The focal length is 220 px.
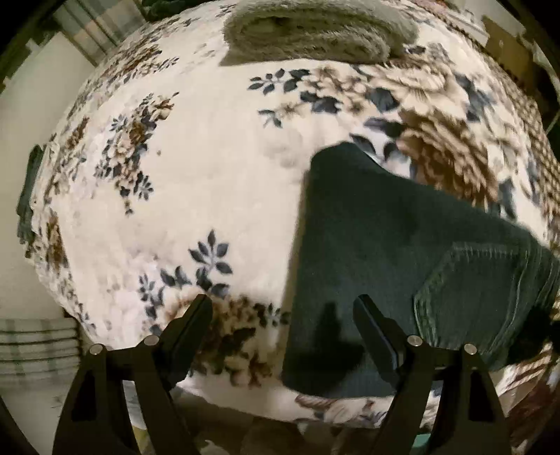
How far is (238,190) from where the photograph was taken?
8.46 inches

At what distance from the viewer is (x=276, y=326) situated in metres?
0.207

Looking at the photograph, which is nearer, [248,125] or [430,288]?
[430,288]

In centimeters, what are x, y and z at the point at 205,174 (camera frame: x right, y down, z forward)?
(-9.0, -7.2, 22.5)

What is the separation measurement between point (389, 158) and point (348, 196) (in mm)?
82

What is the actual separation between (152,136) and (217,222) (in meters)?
0.198

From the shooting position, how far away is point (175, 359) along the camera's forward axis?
0.064 metres

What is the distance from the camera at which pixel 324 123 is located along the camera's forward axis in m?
0.215

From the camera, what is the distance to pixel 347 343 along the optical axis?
0.492 ft

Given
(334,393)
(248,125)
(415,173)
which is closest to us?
(334,393)

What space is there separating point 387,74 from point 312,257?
29.8 cm

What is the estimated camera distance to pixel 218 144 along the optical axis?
0.230 m

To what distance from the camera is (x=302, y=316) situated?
0.528ft

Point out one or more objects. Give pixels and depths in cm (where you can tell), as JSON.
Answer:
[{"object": "folded dark denim pants", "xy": [402, 252], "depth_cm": 15.8}, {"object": "floral blanket", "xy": [209, 174], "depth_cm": 22.4}, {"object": "rolled grey-green towel", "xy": [315, 31]}]

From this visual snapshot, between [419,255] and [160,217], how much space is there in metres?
0.285

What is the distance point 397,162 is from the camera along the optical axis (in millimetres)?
195

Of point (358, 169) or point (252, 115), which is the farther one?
point (252, 115)

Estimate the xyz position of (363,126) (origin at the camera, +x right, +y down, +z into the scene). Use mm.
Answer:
(93, -127, 207)
